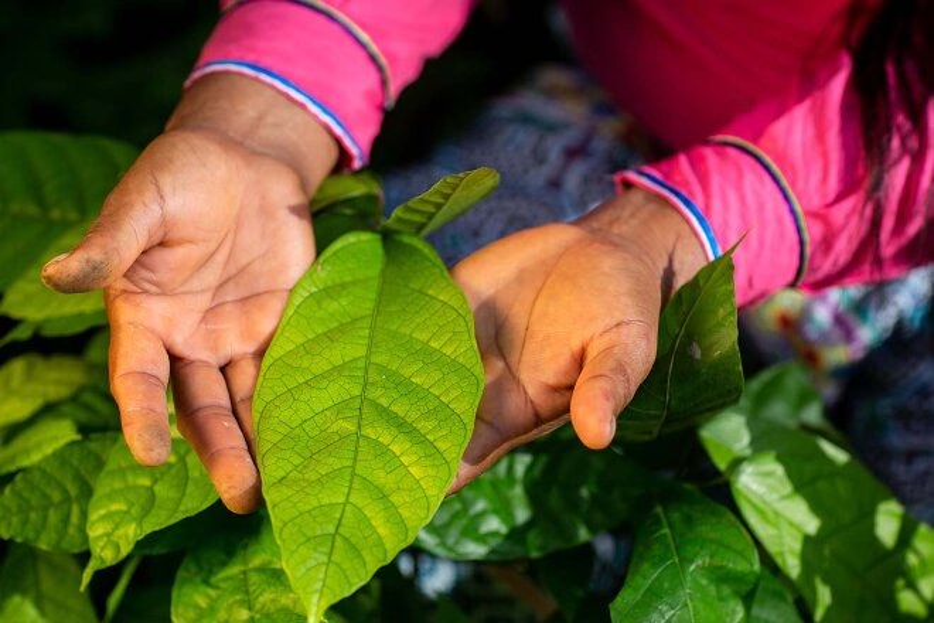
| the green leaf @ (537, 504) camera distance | 0.83 metres |
